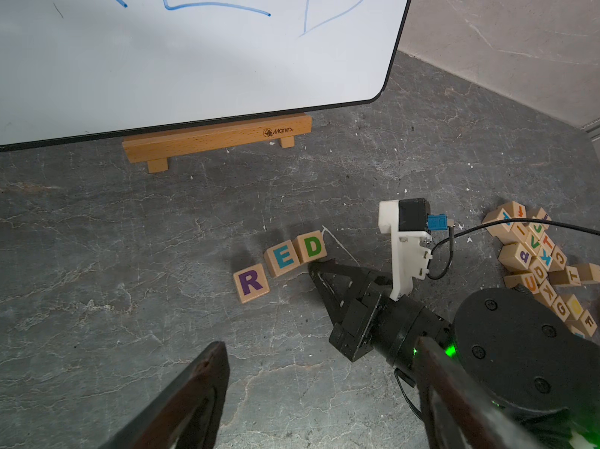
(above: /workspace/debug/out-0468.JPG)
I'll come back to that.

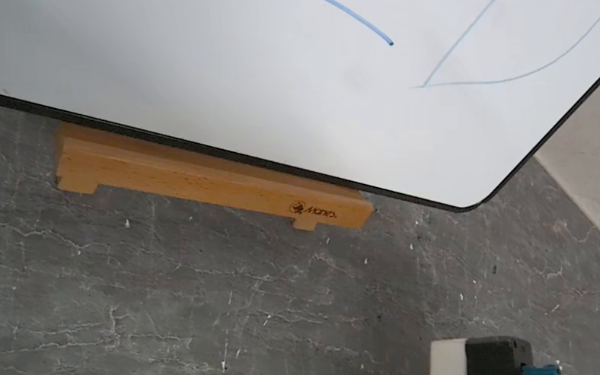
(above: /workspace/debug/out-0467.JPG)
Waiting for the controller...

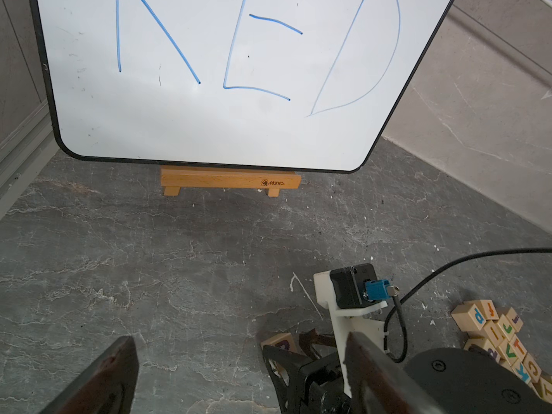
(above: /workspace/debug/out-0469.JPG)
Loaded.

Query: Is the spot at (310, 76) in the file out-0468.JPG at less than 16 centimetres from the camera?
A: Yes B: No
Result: B
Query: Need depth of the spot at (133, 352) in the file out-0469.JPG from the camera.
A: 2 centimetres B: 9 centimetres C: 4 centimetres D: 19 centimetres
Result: B
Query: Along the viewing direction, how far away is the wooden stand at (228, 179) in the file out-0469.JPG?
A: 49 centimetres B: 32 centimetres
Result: B
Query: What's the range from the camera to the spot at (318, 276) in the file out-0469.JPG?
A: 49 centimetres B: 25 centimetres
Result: B
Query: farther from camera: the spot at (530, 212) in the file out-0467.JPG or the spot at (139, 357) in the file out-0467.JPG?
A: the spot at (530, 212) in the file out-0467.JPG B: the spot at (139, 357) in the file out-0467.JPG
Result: A
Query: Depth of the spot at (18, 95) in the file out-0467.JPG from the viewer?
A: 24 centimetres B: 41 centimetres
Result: A
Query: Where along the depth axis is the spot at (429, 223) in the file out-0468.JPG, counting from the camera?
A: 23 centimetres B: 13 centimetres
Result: A
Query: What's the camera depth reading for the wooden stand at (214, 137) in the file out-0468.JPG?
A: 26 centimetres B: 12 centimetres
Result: A
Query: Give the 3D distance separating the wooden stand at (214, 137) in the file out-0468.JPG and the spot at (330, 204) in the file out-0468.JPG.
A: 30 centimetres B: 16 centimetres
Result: B
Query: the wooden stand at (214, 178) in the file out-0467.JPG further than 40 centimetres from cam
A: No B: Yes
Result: A
